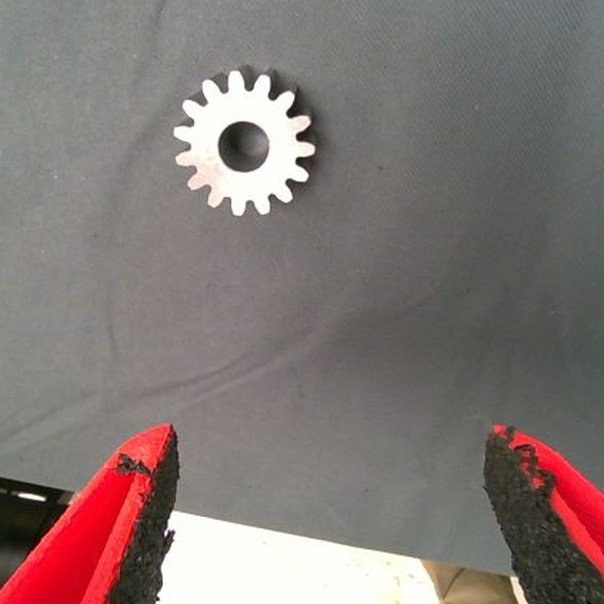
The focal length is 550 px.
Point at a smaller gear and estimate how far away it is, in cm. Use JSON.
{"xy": [240, 170], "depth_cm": 18.6}
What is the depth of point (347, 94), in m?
0.18
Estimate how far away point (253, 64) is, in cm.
17.4
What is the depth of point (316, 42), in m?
0.17
